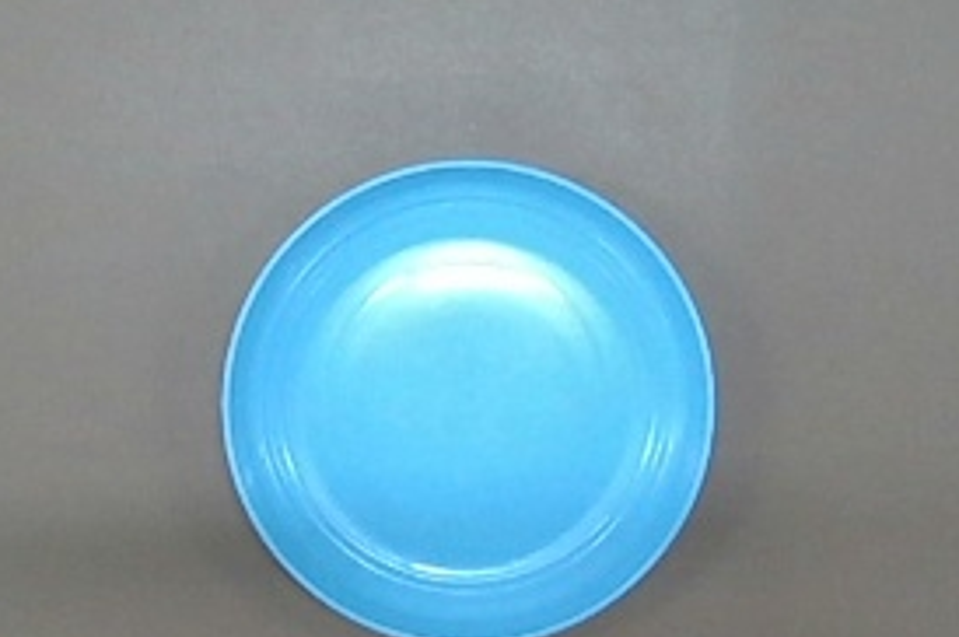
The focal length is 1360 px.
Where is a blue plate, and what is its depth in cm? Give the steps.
Position in the image: (467, 376)
Endpoints: (225, 404), (712, 404)
Span in pixels = 712 - 225 = 487 px
True span ≈ 19.8 cm
Depth = focal length · true span / span in pixels = 1360 · 19.8 / 487 = 55.3 cm
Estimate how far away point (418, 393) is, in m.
0.564
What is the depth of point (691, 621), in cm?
57.8
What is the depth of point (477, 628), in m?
0.560
